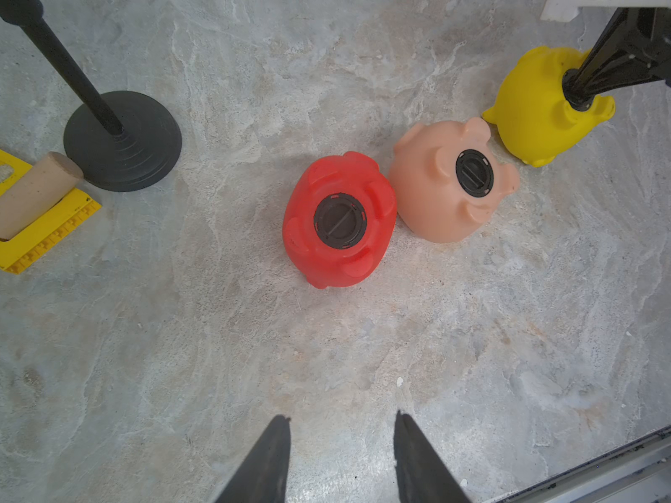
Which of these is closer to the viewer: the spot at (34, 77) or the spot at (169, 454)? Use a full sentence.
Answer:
Looking at the spot at (34, 77) and the spot at (169, 454), what sits nearer the lens is the spot at (169, 454).
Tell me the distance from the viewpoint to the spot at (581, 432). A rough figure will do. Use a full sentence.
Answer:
The z-distance from the camera to the spot at (581, 432) is 29 centimeters.
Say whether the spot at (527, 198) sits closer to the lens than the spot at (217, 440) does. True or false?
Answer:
false
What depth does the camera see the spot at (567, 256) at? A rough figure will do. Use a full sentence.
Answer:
The range from the camera to the spot at (567, 256) is 35 centimeters.
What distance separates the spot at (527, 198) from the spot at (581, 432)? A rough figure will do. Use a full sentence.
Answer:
Between the spot at (527, 198) and the spot at (581, 432), the distance is 26 centimeters.
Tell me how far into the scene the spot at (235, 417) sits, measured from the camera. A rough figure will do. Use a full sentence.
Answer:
The spot at (235, 417) sits 26 centimeters from the camera.
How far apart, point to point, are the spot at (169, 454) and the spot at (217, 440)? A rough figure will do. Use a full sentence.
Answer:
Taking depth into account, the spot at (169, 454) and the spot at (217, 440) are 4 centimeters apart.
